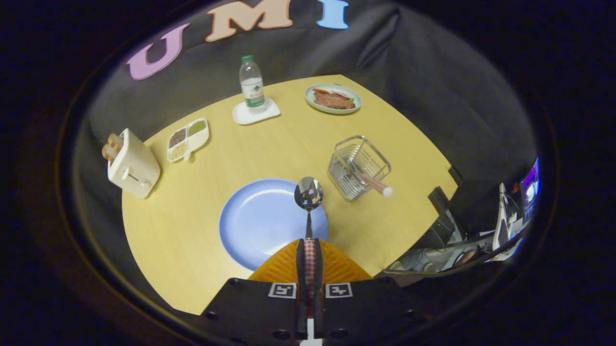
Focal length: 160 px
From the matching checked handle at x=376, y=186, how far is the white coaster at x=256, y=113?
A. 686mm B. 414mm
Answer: B
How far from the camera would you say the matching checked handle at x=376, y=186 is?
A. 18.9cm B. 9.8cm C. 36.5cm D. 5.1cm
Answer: A
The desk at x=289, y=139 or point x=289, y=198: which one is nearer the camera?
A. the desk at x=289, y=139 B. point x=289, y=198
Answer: B
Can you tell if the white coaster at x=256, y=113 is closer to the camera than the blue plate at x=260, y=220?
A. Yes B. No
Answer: B
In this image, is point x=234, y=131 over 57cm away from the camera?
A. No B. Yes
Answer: A
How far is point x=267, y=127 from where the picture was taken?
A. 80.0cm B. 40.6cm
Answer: B
